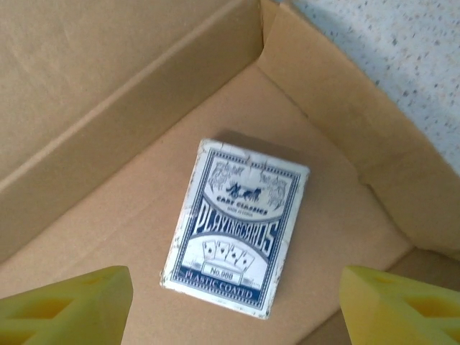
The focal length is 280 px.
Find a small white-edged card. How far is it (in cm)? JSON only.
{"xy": [228, 249], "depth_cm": 16.1}
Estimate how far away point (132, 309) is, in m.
0.182
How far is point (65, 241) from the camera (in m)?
0.187
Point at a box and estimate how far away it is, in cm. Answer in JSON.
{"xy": [93, 203], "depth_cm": 18.8}
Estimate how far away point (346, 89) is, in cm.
14.1
